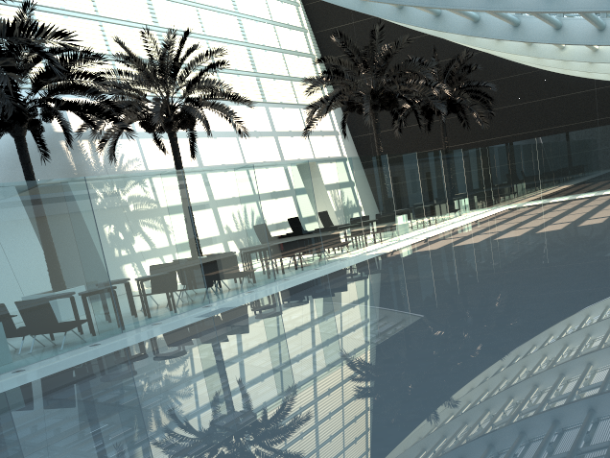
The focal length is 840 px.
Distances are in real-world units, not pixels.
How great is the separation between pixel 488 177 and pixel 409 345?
30078 mm

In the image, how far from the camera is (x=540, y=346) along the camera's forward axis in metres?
8.10

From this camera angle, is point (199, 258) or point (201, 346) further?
point (199, 258)

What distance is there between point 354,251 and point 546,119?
18.0 meters

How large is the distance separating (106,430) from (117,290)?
7.37m

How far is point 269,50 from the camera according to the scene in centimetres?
3835

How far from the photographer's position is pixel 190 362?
10769 mm

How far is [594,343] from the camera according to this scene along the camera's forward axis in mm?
7815

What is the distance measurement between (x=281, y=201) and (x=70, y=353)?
8463mm

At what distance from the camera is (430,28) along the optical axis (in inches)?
844

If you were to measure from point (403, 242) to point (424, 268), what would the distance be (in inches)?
345

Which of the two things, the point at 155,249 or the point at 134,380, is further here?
the point at 155,249

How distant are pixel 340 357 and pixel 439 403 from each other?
2.81 meters

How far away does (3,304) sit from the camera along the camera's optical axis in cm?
1261

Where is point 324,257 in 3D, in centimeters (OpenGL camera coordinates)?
(51, -75, -2240)

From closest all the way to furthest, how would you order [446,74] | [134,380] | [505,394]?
[505,394]
[134,380]
[446,74]

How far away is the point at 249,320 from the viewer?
46.0 ft

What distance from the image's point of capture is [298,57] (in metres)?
40.7

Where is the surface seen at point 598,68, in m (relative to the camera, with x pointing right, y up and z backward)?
(10.43, 5.57, -31.31)

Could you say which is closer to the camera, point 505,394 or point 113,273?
point 505,394

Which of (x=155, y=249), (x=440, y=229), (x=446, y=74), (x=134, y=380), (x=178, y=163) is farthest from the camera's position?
(x=446, y=74)

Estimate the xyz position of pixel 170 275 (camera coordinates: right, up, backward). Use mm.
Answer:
(-2555, -885, -16325)

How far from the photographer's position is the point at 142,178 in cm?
1610
